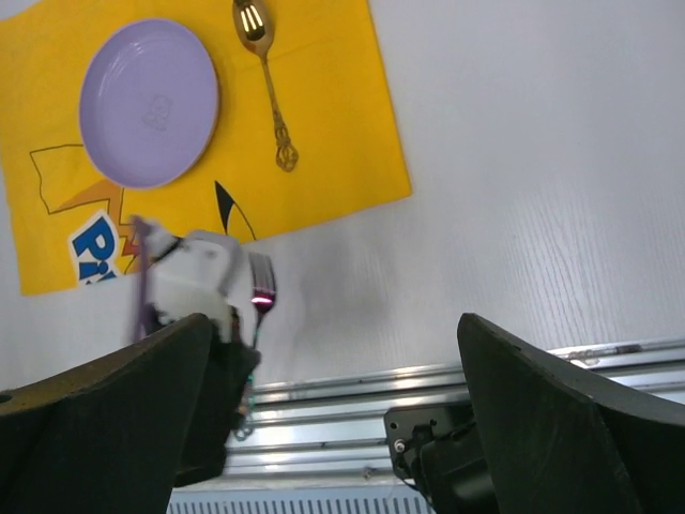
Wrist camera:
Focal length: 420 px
(1) For this image, determine the depth of the fork located at <255, 29>. Measure in inches. Round it. Leave out the unit.
Solution: 18
(2) What's the horizontal offset of the fork located at <255, 29> from the tool tip in this view? Measure in inches. Round it.
Solution: left by 4
(3) do i go right to grab the yellow cloth located at <326, 66>?
Solution: No.
